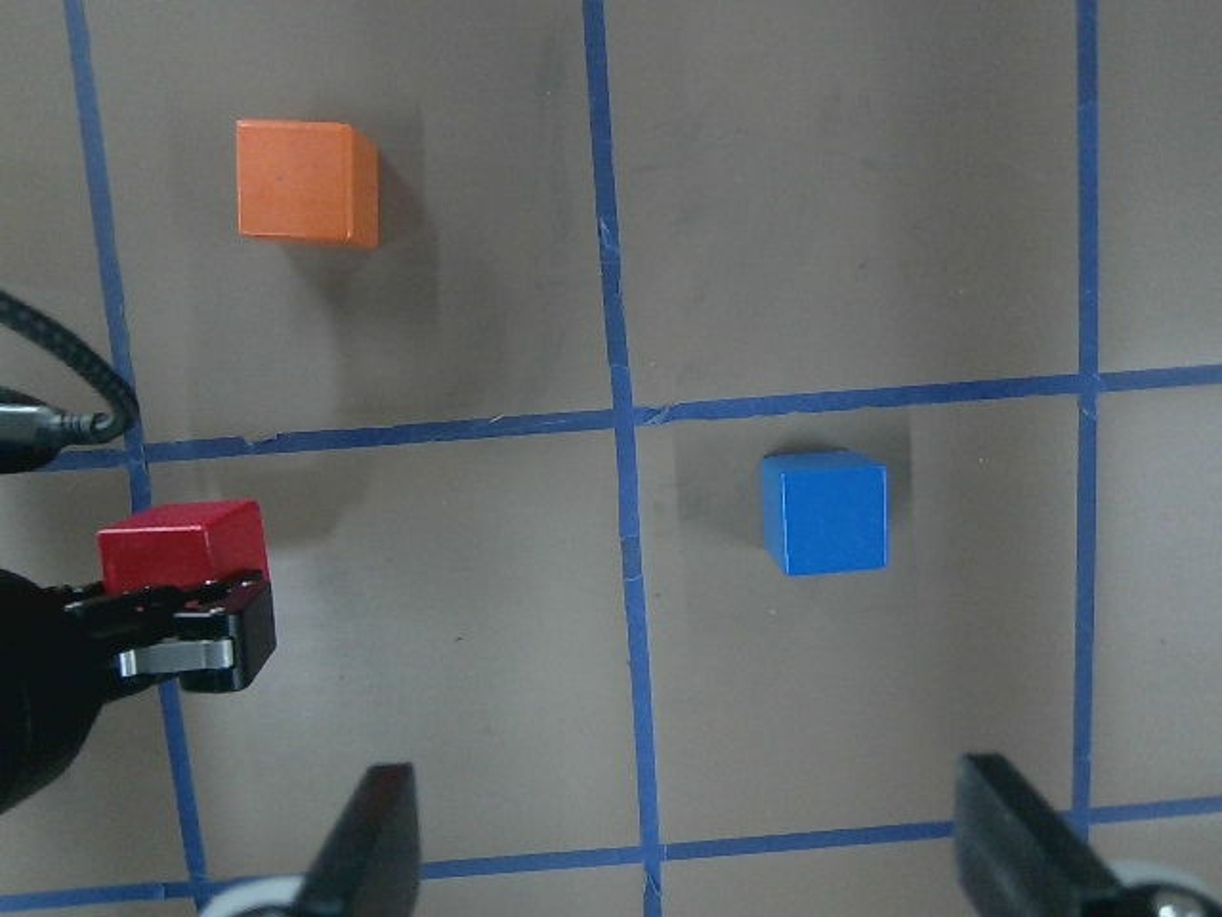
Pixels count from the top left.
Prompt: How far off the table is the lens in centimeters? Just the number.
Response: 44.5

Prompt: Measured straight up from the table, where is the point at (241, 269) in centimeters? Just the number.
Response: 0.0

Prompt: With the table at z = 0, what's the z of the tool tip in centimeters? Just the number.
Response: 29.6

